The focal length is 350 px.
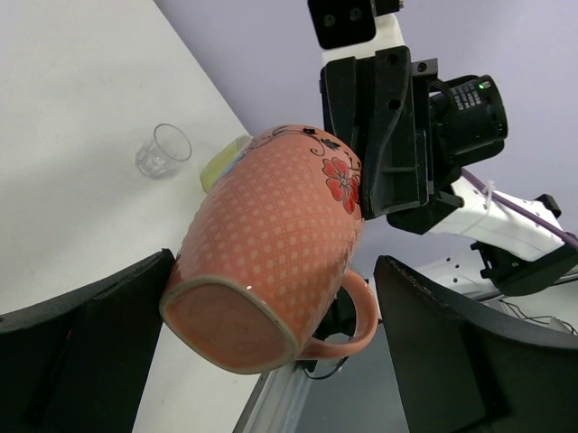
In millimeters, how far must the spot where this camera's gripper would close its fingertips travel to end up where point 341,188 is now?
44

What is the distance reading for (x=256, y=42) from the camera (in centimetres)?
77.0

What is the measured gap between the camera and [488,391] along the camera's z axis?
0.220 ft

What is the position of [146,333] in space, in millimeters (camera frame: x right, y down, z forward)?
(-49, 40, 122)

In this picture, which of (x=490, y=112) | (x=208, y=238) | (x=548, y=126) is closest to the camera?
(x=208, y=238)

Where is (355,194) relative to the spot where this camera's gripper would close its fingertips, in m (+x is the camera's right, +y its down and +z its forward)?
(0.038, -0.029, 0.019)

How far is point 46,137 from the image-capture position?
44.9 cm

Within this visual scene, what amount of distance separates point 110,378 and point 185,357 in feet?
1.34

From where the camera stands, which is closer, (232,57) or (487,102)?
(487,102)

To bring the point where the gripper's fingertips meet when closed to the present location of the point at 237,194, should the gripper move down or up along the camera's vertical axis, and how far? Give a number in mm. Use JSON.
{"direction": "up", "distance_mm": 27}

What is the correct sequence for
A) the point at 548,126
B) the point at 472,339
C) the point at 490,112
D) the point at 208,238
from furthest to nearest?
the point at 548,126
the point at 490,112
the point at 208,238
the point at 472,339

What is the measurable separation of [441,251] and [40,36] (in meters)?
0.88

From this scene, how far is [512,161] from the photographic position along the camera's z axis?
711 mm

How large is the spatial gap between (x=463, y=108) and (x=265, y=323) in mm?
252

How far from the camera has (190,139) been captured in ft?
2.17

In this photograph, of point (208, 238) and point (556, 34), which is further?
point (556, 34)

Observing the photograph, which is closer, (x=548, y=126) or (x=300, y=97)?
(x=548, y=126)

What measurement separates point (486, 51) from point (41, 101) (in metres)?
0.73

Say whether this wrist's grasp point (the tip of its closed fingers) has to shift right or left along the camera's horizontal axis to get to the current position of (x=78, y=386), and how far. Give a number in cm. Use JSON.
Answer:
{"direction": "left", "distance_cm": 4.4}

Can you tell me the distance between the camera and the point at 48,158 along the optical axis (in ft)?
1.44

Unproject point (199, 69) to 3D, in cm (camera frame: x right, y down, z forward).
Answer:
(-19.6, -33.1, 78.1)

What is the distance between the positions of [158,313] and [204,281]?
34 millimetres

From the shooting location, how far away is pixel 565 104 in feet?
2.08

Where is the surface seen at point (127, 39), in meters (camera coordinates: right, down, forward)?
(-0.293, -0.329, 0.640)

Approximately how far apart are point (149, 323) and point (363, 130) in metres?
0.15

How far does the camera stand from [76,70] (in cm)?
52.5

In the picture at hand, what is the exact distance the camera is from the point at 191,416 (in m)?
0.44
